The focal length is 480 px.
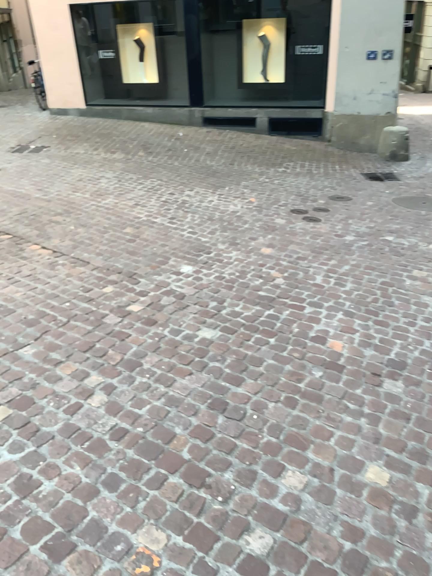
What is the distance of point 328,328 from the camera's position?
9.79ft

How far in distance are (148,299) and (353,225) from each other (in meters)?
2.51

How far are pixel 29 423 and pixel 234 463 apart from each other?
91 centimetres

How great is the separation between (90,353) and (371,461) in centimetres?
152

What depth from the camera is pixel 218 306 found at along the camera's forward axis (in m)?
3.22

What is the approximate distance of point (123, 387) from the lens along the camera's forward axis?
2379 mm

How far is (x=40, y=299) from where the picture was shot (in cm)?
322

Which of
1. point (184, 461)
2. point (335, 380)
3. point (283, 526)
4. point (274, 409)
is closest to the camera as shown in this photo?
point (283, 526)

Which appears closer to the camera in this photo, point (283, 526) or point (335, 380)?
point (283, 526)

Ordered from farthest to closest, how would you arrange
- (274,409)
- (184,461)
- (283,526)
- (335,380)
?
(335,380), (274,409), (184,461), (283,526)

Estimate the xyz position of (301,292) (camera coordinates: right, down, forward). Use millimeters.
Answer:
(618, 77, 3439)

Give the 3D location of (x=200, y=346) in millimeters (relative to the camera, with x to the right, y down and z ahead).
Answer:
(-85, 370, 2752)

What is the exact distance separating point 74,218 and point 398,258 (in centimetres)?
305

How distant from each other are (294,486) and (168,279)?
2037 millimetres

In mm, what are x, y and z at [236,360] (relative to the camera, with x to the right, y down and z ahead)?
(116, 429, 2637)

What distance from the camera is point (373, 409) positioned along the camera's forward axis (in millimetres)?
2275

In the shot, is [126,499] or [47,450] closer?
[126,499]

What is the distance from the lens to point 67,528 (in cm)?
165

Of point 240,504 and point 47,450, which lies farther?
point 47,450

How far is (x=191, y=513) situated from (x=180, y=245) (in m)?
2.80

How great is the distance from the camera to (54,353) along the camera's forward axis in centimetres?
262

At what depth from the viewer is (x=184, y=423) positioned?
2.15 metres

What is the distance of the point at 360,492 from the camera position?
1.83m
